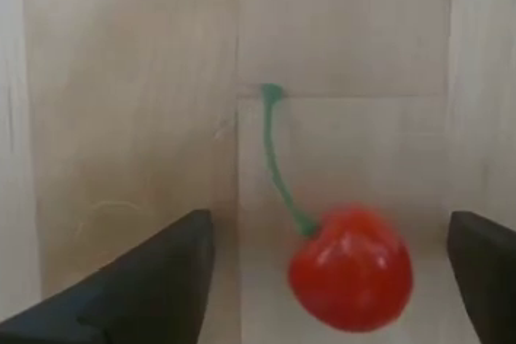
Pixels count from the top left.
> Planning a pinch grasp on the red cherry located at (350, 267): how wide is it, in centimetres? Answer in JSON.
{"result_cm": 2.4}
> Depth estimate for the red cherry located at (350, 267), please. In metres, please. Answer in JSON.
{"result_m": 0.096}
